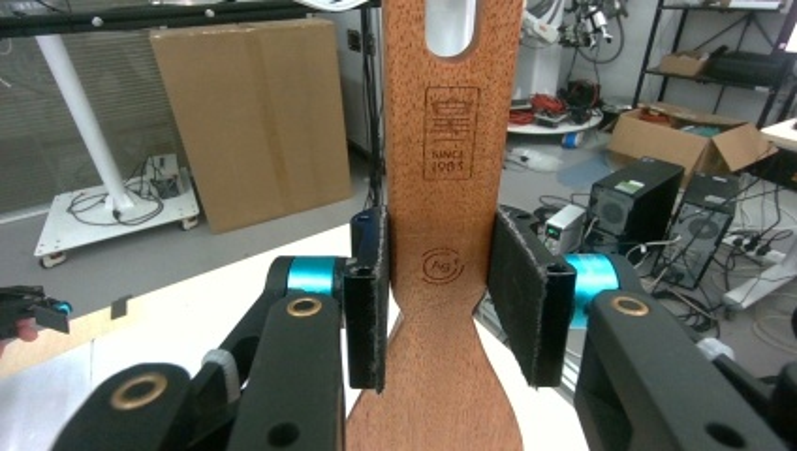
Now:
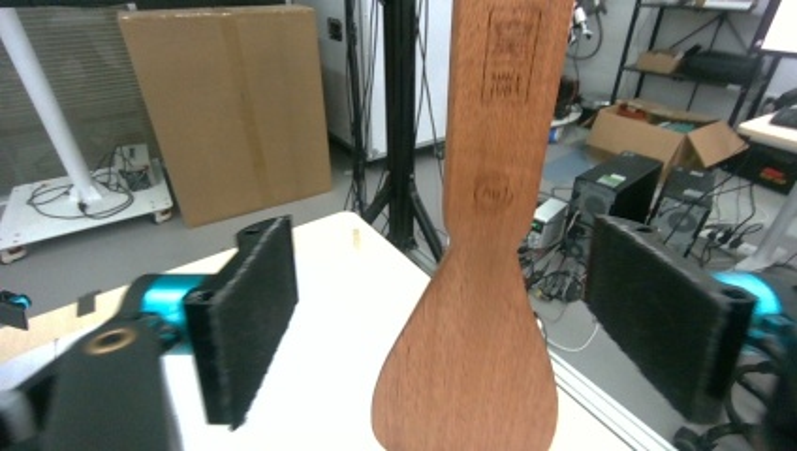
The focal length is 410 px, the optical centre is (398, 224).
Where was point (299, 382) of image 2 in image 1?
hidden
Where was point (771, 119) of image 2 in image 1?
[793, 124]
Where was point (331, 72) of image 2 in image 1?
[350, 81]
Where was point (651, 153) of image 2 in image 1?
[673, 157]
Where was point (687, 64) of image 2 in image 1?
[712, 66]
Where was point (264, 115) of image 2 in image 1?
[285, 125]
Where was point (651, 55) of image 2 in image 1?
[674, 57]
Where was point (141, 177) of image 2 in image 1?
[171, 186]
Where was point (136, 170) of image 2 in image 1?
[165, 179]
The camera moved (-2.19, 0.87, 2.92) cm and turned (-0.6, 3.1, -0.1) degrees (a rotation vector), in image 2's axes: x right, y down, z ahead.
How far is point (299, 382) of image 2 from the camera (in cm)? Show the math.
Match in image 1: hidden, so can't triangulate
Depth by eye ≈ 45.6 cm
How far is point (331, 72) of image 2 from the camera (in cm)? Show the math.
Match in image 1: (350, 81)
Lens distortion: small
Corrected for the turn = (350, 81) rotated by (0.6, -3.1, 0.1) degrees = (327, 75)
Shift in x = 327 − 331 = -4 px, too small to triangulate
Depth by eye ≈ 222.6 cm
